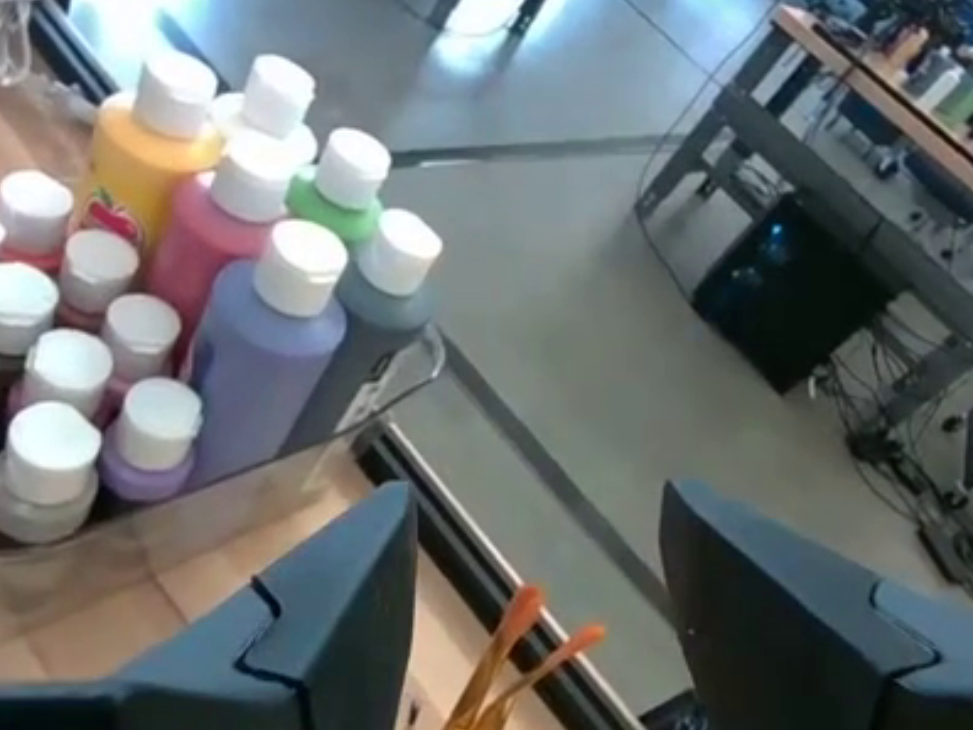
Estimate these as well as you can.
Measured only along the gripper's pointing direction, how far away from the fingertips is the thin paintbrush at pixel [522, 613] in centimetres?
Still 9.9 cm.

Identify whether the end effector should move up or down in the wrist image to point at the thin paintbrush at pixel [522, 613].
I'd say down.

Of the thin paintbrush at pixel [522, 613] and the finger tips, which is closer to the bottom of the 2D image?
The thin paintbrush at pixel [522, 613] is closer to the bottom edge than the finger tips.

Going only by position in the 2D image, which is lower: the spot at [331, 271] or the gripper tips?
The gripper tips are lower in the 2D image.

